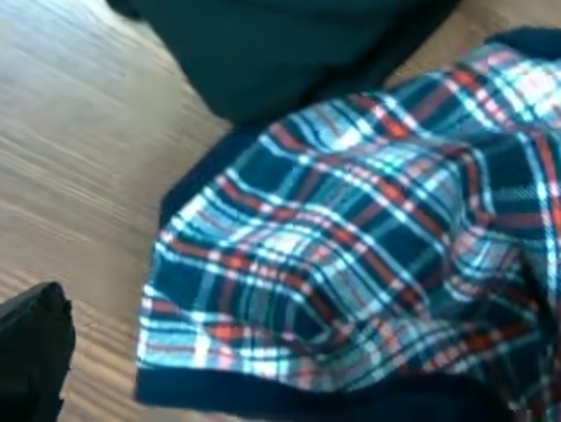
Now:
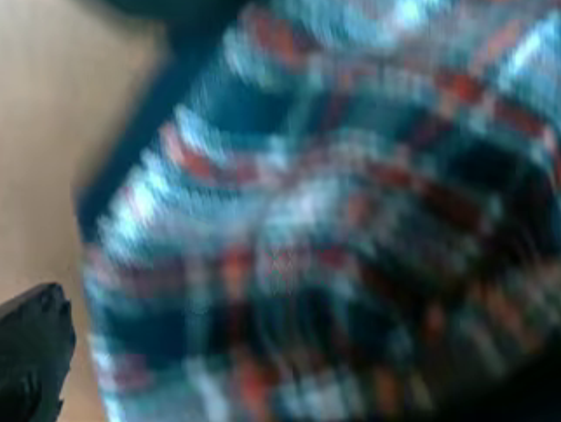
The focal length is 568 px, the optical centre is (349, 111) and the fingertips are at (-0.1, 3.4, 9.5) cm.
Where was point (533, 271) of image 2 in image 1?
[418, 318]
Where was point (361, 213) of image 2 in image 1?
[320, 254]
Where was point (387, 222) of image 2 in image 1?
[335, 264]
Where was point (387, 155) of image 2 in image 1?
[343, 222]
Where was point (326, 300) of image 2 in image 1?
[285, 302]
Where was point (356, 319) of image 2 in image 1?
[299, 320]
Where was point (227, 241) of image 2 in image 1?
[236, 250]
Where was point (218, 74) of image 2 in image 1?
[255, 147]
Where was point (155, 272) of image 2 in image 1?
[191, 256]
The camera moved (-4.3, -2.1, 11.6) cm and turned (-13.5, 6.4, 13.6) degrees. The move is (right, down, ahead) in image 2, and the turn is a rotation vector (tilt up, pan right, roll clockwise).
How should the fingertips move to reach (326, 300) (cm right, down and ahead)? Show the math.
In image 1: (285, 302)
Lens distortion: small
Without the rotation = (285, 302) rotated by (13.5, -6.4, -13.6) degrees = (255, 181)
Disparity in y = 181 - 300 = -119 px
Pixels from centre = 181 - 111 = 70 px
Depth = (focal length × move down - pixels from centre × move ahead) / disparity = (568 × (-2.1) - 70 × 11.6) / (-119) = (-1192.8 - 812) / (-119) = -2004.8 / (-119) = 16.8 cm
Right of the camera = (x - centre x) × depth / focal length = (326 - 349) × 16.8 / 568 = -0.7 cm
Down from the camera = (y - centre y) × depth / focal length = (300 - 111) × 16.8 / 568 = 5.6 cm
From the fingertips = (right, down, depth) - fingertips = (-0.7, 5.6, 16.8) - (-0.1, 3.4, 9.5) = (-0.6, 2.2, 7.3) cm
Would closing now pinch that exact spot? no
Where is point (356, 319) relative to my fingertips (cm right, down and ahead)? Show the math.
In image 1: (299, 320)
Lens distortion: small
Without the rotation = (299, 320) rotated by (13.5, -6.4, -13.6) degrees = (272, 193)
Disparity in y = 193 - 319 = -126 px
Pixels from centre = 193 - 111 = 82 px
Depth = (focal length × move down - pixels from centre × move ahead) / disparity = (568 × (-2.1) - 82 × 11.6) / (-126) = (-1192.8 - 951.2) / (-126) = -2144 / (-126) = 17.0 cm
Right of the camera = (x - centre x) × depth / focal length = (356 - 349) × 17.0 / 568 = 0.2 cm
Down from the camera = (y - centre y) × depth / focal length = (319 - 111) × 17.0 / 568 = 6.2 cm
From the fingertips = (right, down, depth) - fingertips = (0.2, 6.2, 17.0) - (-0.1, 3.4, 9.5) = (0.3, 2.8, 7.5) cm
Would closing now pinch that exact spot? no
